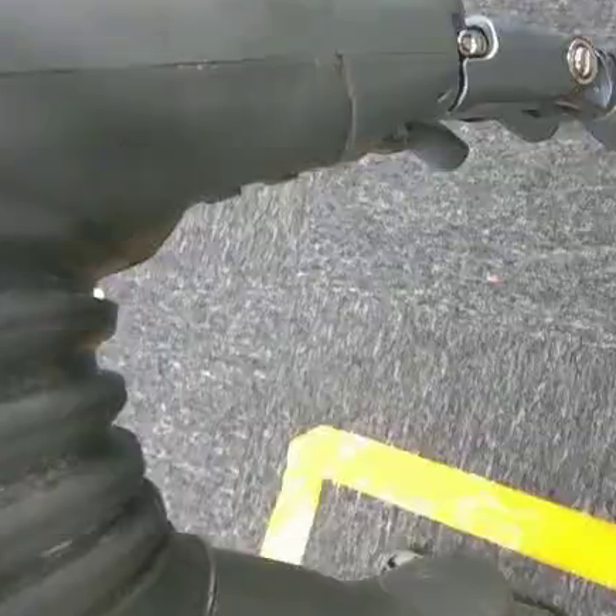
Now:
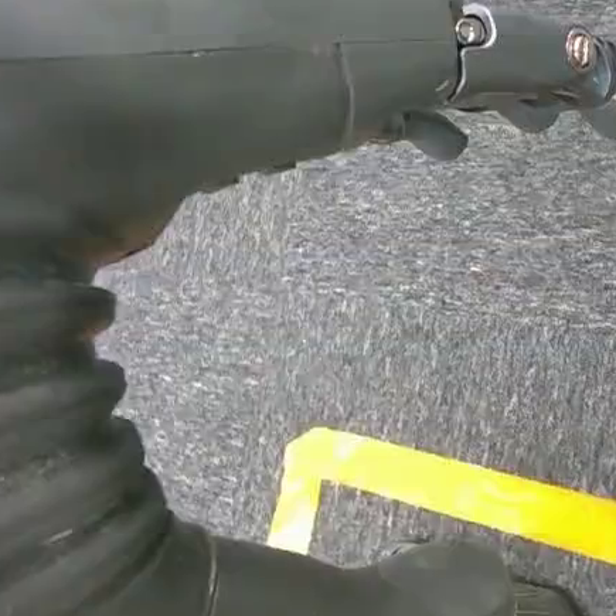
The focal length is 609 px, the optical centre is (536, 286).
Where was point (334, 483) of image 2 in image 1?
[336, 483]
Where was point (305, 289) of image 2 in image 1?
[319, 286]
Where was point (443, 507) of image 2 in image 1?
[443, 517]
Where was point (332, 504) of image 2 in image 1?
[332, 504]
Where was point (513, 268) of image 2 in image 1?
[529, 281]
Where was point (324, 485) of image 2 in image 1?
[326, 484]
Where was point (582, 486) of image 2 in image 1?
[585, 507]
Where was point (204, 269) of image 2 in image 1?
[220, 258]
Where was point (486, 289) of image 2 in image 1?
[501, 300]
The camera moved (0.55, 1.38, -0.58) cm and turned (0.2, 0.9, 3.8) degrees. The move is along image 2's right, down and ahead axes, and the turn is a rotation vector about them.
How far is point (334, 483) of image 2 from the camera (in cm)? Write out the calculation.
Same point in image 1: (336, 483)
Lens distortion: small
Corrected for the turn = (336, 483) rotated by (-0.2, -0.9, -3.8) degrees = (339, 500)
Disparity in y = 500 - 483 = 17 px
Pixels from centre = 500 - 286 = 214 px
Depth = (focal length * move down - pixels from centre * move ahead) / disparity = (609 * 1.38 - 214 * (-0.58)) / 17 = (840.42 - (-124.12)) / 17 = 964.54 / 17 = 56.7 cm
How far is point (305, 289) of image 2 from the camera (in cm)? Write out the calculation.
Same point in image 1: (319, 286)
Lens distortion: small
Corrected for the turn = (319, 286) rotated by (-0.2, -0.9, -3.8) degrees = (309, 303)
Disparity in y = 303 - 289 = 14 px
Pixels from centre = 303 - 286 = 17 px
Depth = (focal length * move down - pixels from centre * move ahead) / disparity = (609 * 1.38 - 17 * (-0.58)) / 14 = (840.42 - (-9.86)) / 14 = 850.28 / 14 = 60.7 cm
